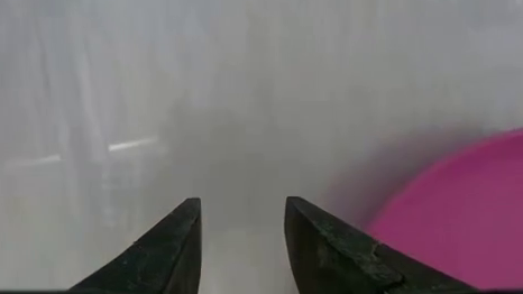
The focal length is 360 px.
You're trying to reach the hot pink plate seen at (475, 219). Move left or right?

Right.

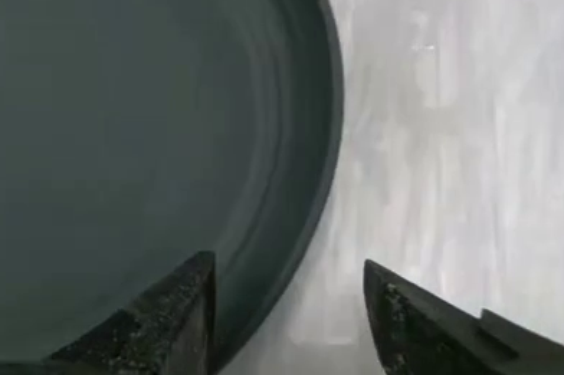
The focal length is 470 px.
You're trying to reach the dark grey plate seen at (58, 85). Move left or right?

Left.

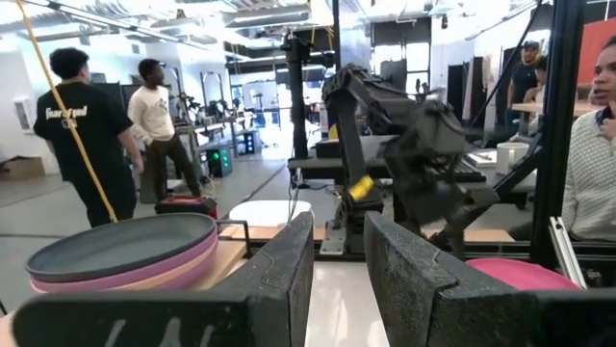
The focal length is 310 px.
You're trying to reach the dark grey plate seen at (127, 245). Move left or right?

Left.

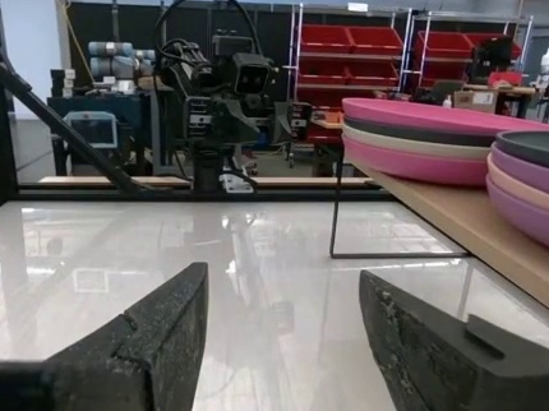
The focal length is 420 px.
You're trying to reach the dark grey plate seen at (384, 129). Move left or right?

Right.

